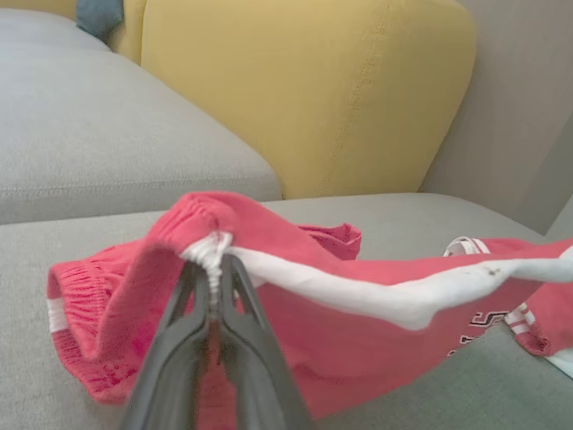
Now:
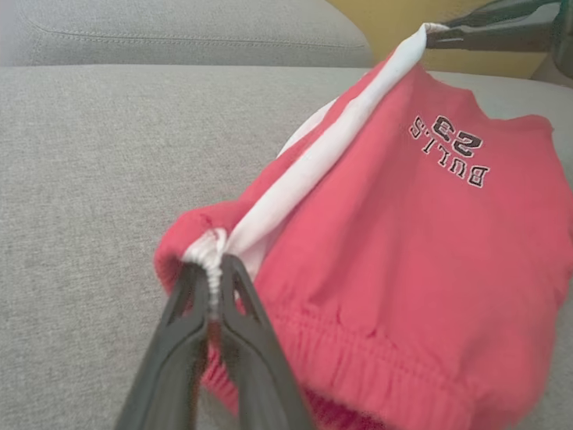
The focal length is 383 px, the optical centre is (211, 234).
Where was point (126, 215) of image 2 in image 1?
out of view
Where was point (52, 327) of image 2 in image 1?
out of view
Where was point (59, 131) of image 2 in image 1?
out of view
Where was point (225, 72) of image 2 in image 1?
[117, 228]
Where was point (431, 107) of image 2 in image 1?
hidden
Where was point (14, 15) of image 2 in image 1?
out of view
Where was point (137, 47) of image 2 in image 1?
[55, 196]
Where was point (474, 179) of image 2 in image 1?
hidden
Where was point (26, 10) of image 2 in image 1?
out of view
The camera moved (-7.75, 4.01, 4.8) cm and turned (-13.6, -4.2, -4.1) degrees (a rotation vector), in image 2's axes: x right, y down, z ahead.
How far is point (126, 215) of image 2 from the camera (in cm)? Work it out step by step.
Match in image 1: out of view, so can't triangulate
Depth by eye: about 18.7 cm
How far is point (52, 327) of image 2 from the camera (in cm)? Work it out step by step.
Match in image 1: out of view, so can't triangulate
Depth by eye: about 14.4 cm
